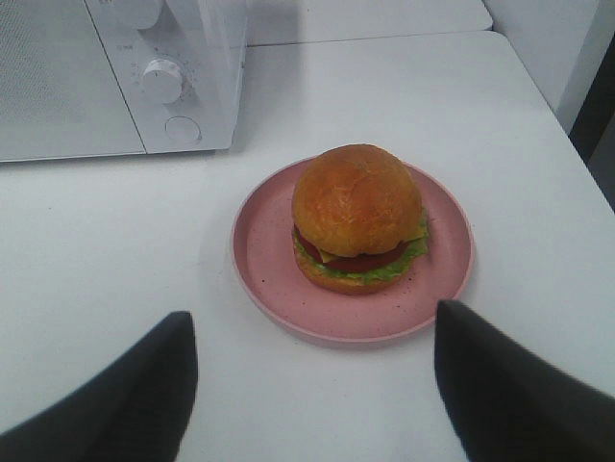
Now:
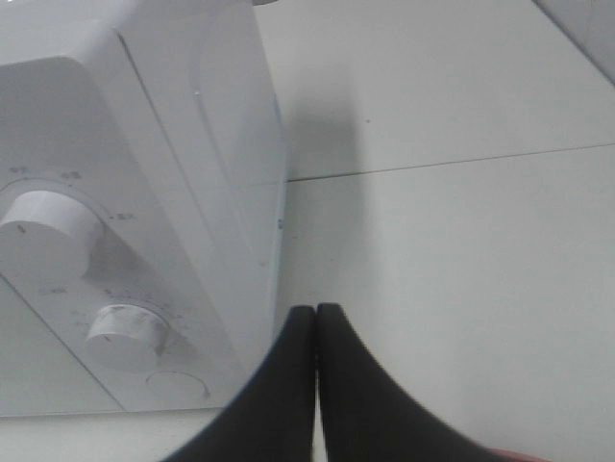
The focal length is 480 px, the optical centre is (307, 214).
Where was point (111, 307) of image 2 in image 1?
[157, 60]
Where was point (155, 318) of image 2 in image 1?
[180, 69]
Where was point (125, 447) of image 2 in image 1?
[147, 171]
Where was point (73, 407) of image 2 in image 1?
[113, 148]
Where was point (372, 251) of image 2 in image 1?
[303, 87]
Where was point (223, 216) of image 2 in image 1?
[217, 21]
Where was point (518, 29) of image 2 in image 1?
out of view
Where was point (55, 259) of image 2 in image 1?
[141, 12]
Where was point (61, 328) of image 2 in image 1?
[121, 77]
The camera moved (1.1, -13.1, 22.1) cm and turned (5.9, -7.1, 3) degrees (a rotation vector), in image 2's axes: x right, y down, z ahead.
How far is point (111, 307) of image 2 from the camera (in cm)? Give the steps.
Same point in image 1: (157, 60)
Lens distortion: small
Corrected for the turn = (157, 60) rotated by (-5.9, 7.1, -3) degrees = (217, 123)
Shift in y = 123 - 307 = -184 px
Pixels from centre = 123 - 214 = -91 px
Depth = (focal length * move down - pixels from centre * move ahead) / shift = (480 * (-13.1) - (-91) * 22.1) / (-184) = (-6288 - (-2011.1)) / (-184) = -4276.9 / (-184) = 23.2 cm
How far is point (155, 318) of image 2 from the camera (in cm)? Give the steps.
Same point in image 1: (180, 69)
Lens distortion: small
Corrected for the turn = (180, 69) rotated by (-5.9, 7.1, -3) degrees = (238, 129)
Shift in y = 129 - 318 = -189 px
Pixels from centre = 129 - 214 = -85 px
Depth = (focal length * move down - pixels from centre * move ahead) / shift = (480 * (-13.1) - (-85) * 22.1) / (-189) = (-6288 - (-1878.5)) / (-189) = -4409.5 / (-189) = 23.3 cm
